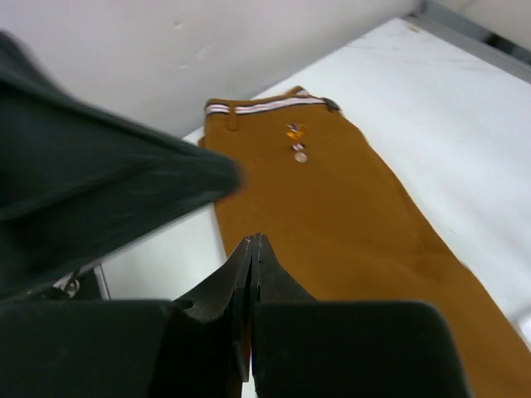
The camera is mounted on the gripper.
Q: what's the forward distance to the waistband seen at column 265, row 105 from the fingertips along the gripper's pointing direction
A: 14.7 in.
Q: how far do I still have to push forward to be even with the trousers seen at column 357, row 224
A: 5.8 in.
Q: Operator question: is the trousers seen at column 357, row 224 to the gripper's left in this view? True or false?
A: False.
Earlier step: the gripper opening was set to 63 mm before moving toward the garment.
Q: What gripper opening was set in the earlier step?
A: 63 mm
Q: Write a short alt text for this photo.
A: A brown garment laid on a white surface, seen past the dark fingers of a gripper.
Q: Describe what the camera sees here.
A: A brown garment with a button near its top edge lies on a white surface, running down toward the lower right. Dark gripper parts fill the left side and the bottom of the view, and the one on the left is blurry. A pale, plain surface rises behind the garment at the top left.
